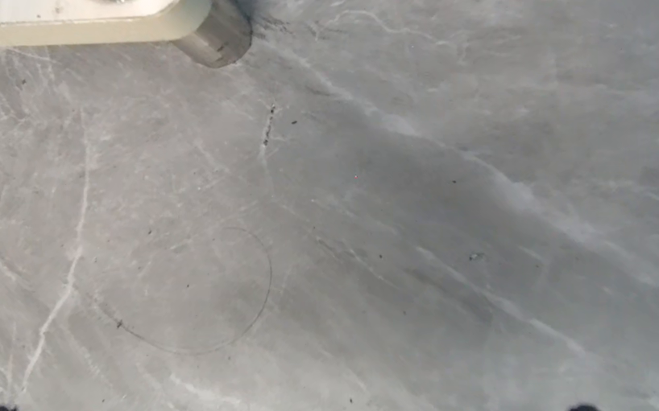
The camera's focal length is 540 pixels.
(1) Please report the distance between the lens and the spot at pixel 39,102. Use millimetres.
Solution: About 203 mm.
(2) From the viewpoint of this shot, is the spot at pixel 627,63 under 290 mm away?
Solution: Yes.
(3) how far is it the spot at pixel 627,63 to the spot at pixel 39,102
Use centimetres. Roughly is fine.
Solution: About 21 cm.
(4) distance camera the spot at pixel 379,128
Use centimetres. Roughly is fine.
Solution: About 18 cm.
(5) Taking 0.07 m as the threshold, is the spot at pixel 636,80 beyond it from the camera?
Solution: Yes.
